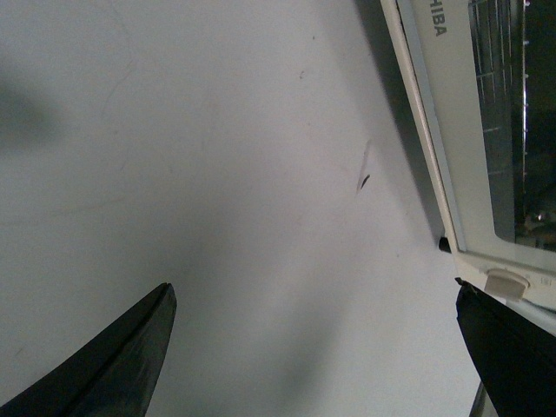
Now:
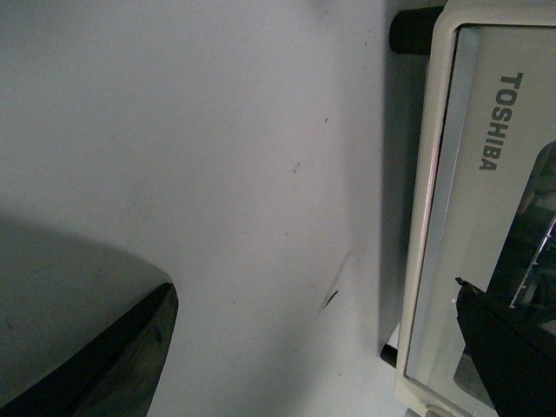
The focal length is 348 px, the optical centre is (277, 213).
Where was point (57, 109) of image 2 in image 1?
[164, 56]
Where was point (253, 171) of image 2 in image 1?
[271, 79]
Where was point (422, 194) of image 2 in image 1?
[406, 73]
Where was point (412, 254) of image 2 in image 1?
[419, 129]
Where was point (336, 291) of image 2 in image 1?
[368, 175]
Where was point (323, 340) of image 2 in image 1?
[369, 217]
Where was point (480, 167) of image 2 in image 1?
[436, 34]
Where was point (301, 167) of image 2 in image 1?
[304, 74]
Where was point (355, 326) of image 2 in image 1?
[399, 211]
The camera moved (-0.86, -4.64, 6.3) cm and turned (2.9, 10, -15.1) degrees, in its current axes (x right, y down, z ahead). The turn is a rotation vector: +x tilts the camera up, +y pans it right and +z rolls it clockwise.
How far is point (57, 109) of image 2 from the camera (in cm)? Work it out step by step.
Match in image 1: (164, 56)
Lens distortion: small
Corrected for the turn = (164, 56) rotated by (-2.9, -10, 15.1) degrees = (143, 35)
Shift in x = 143 - 57 = 86 px
Pixels from centre = 143 - 277 = -134 px
Depth = (focal length · move right - pixels from centre · move ahead) / shift = (348 · (-0.86) - (-134) · 6.3) / 86 = (-299.28 - (-844.2)) / 86 = 544.92 / 86 = 6.3 cm
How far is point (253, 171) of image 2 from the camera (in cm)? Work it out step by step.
Match in image 1: (271, 79)
Lens distortion: small
Corrected for the turn = (271, 79) rotated by (-2.9, -10, 15.1) degrees = (244, 93)
Shift in y = 93 - 171 = -78 px
Pixels from centre = 93 - 213 = -120 px
Depth = (focal length · move down - pixels from centre · move ahead) / shift = (348 · (-4.64) - (-120) · 6.3) / (-78) = (-1614.72 - (-756)) / (-78) = -858.72 / (-78) = 11.0 cm
